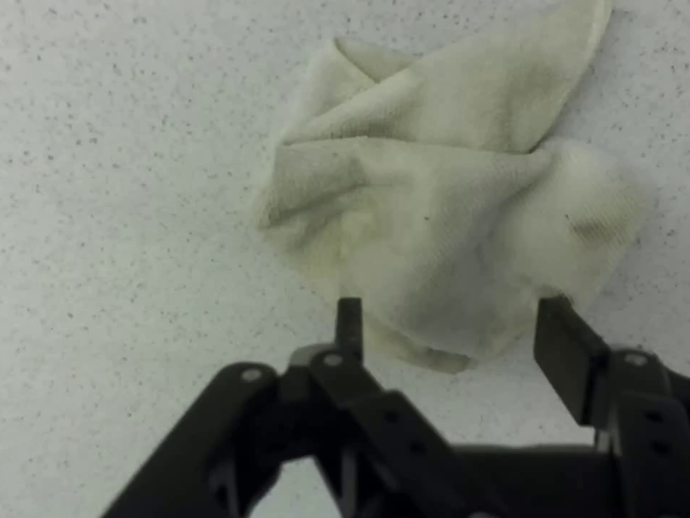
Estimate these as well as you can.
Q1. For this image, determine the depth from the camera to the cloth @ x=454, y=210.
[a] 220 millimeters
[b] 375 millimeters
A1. a

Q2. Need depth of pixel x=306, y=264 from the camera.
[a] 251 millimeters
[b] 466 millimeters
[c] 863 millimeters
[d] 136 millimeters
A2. a

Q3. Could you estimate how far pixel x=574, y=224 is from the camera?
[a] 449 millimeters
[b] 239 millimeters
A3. b

